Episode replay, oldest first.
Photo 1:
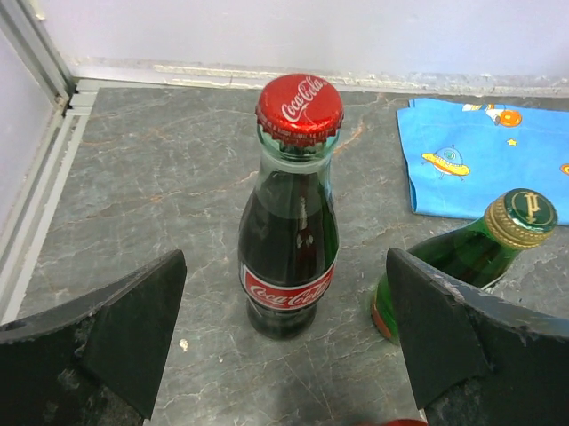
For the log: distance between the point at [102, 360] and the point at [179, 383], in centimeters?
22.6 cm

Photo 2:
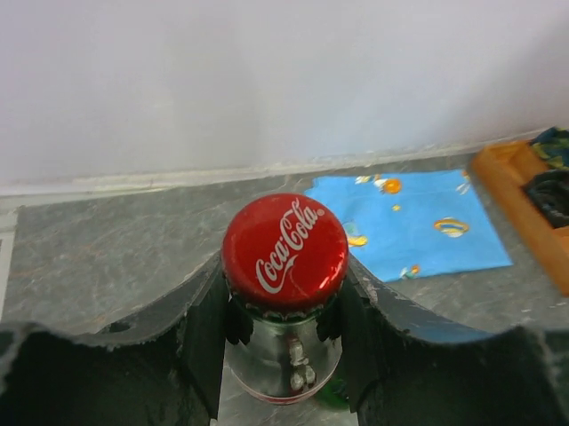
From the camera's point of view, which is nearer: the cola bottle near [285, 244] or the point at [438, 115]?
the cola bottle near [285, 244]

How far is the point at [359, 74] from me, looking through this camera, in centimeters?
44.5 cm

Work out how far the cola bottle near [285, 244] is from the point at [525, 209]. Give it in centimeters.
57.0 cm

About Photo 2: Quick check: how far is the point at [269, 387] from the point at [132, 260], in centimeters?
36.3 cm

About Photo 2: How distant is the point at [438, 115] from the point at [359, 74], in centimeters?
18.1 cm

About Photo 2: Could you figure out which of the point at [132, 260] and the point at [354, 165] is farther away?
the point at [354, 165]

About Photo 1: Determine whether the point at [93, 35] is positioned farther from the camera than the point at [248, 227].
yes

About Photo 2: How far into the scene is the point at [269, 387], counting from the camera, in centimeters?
13.3 cm

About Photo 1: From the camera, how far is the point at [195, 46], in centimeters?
43.8 cm

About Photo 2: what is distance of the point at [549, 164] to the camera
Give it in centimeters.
57.7 cm

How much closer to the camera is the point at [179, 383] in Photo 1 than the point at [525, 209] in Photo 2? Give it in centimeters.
25.0 cm

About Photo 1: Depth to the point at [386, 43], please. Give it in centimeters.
42.9 cm

